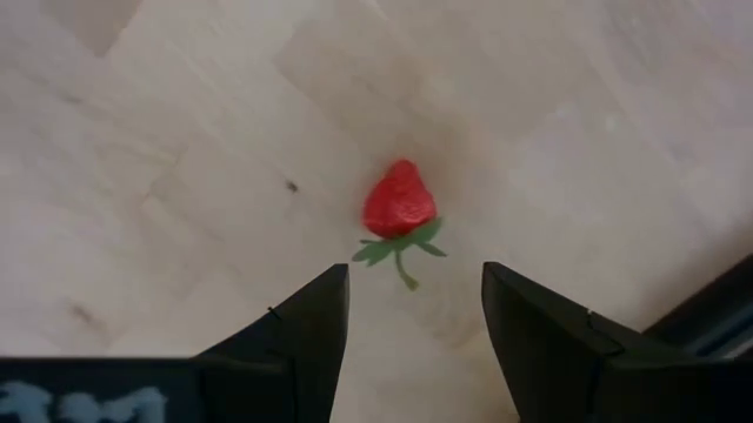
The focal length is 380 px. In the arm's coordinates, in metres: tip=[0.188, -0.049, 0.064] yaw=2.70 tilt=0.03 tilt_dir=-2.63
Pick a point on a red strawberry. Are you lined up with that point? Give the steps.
Red strawberry: at (398, 202)
Where the gripper would land: (402, 215)
Gap right in the image ≈ -0.002 m
Gap up in the image ≈ 0.005 m
Image right, in the arm's axes = (cos(yaw), sin(yaw)) = (cos(2.70), sin(2.70)) = (-0.904, 0.427)
Image up, in the arm's axes = (-sin(yaw), cos(yaw)) = (-0.427, -0.904)
Move = gap right × image right + gap up × image up = -0.002 × (-0.904, 0.427) + 0.005 × (-0.427, -0.904) = (0.000, -0.005) m
New position = tip + move = (0.188, -0.049) + (0.000, -0.005) = (0.188, -0.054) m
Length of the move = √(0.000² + (-0.005)²) = 0.005 m
Lined up (within 0.02 m)? 0.005 < 0.02, so yes
